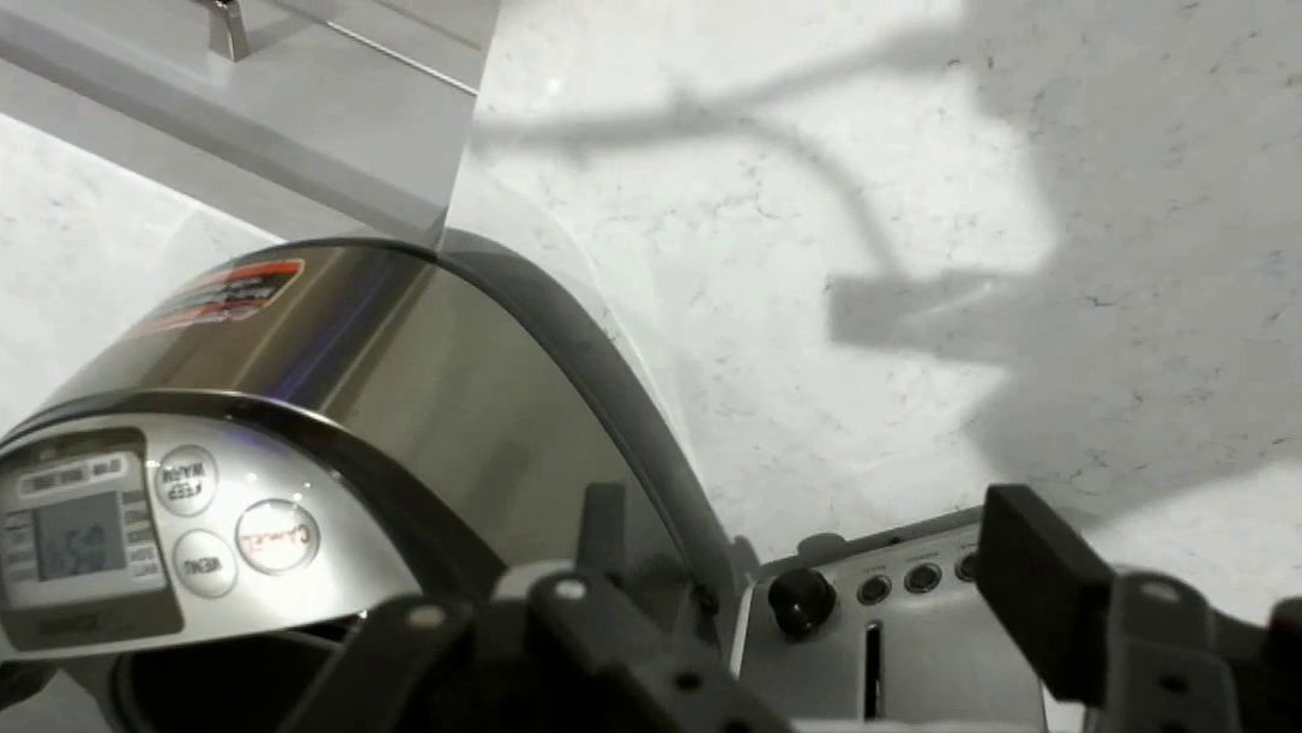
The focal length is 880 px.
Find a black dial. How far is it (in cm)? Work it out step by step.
Location: (802, 595)
Edge pixels: (788, 571), (817, 628)
Apparent size = √((817 − 788)² + (628 − 571)²) = 64 px
True size ≈ 2.8 cm
Depth = focal length × true size ÷ apparent size = 880 × 2.8 ÷ 64 = 38.5 cm
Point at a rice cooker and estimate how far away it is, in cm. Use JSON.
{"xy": [332, 442], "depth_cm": 25.3}
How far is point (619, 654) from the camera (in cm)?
10.0
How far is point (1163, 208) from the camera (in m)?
0.30
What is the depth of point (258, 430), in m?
0.25
